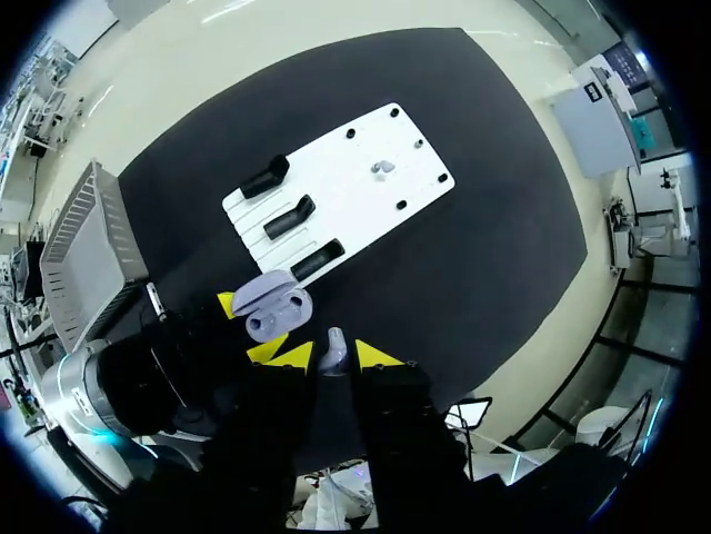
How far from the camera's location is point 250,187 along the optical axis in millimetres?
261

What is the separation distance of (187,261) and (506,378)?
3.981ft

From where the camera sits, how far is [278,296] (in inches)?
5.95

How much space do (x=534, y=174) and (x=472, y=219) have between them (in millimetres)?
221

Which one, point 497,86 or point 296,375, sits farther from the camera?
point 497,86

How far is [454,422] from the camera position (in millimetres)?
704

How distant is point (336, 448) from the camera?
0.312 m

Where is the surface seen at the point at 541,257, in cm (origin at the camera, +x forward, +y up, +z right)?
(33.7, 0.4, 39.0)

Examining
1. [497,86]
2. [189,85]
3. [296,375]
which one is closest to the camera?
[296,375]

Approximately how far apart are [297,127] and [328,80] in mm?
106

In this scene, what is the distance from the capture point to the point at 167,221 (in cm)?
28.0

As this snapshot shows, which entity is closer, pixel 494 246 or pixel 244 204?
pixel 244 204

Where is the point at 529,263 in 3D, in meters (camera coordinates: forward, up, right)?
(0.334, -0.006, 0.346)

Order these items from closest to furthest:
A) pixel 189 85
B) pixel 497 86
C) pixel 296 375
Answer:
pixel 296 375, pixel 189 85, pixel 497 86

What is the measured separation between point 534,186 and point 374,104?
1.138 ft

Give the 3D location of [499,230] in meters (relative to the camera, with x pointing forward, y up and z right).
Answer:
(0.325, 0.048, 0.260)

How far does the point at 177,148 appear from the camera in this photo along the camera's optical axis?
0.910 feet

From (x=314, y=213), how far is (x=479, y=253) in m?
0.254

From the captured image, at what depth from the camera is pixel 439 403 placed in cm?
32.6

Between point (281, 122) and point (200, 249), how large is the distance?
8.44 inches

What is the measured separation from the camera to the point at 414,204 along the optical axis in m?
0.304

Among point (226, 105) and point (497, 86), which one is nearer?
point (226, 105)

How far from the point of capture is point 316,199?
29.3cm
